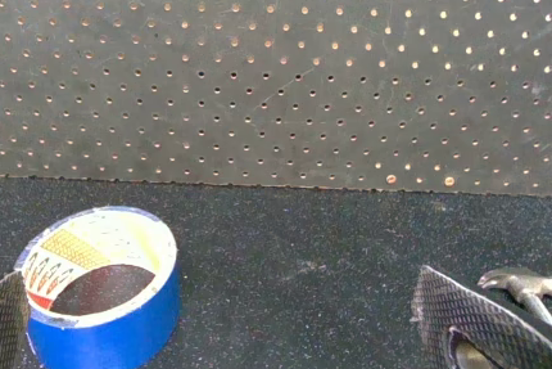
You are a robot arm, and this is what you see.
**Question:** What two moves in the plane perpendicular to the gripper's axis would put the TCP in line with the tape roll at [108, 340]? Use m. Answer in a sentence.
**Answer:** The alignment correction needed for the tape roll at [108, 340] in the gripper frame is 0.059 m left and 0.114 m down.

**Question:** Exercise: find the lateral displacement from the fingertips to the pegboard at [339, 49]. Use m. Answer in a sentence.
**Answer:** Centering the tool tip on the pegboard at [339, 49] calls for a sideways translation of 0.085 m right.

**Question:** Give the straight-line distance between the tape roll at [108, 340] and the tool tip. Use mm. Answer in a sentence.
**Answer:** The gap from the gripper tips to the tape roll at [108, 340] is around 144 mm.

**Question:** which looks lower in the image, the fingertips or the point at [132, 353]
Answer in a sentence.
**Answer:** In the image, the point at [132, 353] appears lower than the fingertips.

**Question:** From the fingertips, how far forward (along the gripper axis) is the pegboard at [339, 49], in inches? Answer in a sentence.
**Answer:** The forward offset of the pegboard at [339, 49] from the gripper's fingertips along the gripper's pointing direction is 9.6 in.

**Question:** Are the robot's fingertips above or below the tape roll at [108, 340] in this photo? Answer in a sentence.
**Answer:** In the photo, the robot's fingertips are above the tape roll at [108, 340].

